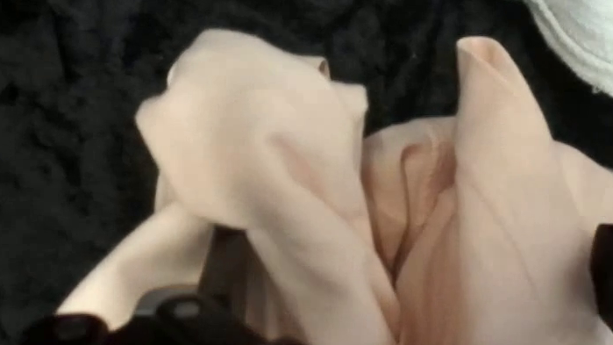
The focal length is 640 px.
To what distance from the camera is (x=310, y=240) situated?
0.465ft

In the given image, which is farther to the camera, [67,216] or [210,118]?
[67,216]

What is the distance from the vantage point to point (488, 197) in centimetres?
14.9

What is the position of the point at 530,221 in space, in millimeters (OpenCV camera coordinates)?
(51, 11, 148)

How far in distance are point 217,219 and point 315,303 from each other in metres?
0.029

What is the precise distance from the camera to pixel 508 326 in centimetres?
14.3

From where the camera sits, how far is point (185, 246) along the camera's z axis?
0.479ft

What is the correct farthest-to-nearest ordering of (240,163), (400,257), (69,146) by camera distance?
(69,146)
(400,257)
(240,163)

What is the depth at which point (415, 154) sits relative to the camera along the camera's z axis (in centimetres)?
16.9

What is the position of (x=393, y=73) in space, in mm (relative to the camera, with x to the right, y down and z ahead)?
(25, -29, 188)

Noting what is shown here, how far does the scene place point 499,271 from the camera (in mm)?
145

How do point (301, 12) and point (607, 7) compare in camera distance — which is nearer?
point (607, 7)

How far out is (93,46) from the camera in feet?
0.639

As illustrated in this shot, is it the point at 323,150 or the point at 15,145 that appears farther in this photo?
the point at 15,145

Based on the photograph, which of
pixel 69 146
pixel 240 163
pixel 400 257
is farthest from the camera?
pixel 69 146

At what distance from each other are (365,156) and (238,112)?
4.3 centimetres

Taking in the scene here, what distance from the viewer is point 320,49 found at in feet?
0.618

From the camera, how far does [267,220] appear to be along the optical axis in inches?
5.57

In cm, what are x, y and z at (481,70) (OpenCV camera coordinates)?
(4.2, -2.5, 15.5)

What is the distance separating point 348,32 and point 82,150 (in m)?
0.091

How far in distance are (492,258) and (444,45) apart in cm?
6.7

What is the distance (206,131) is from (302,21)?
2.38 inches

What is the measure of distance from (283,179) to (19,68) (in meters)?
0.108
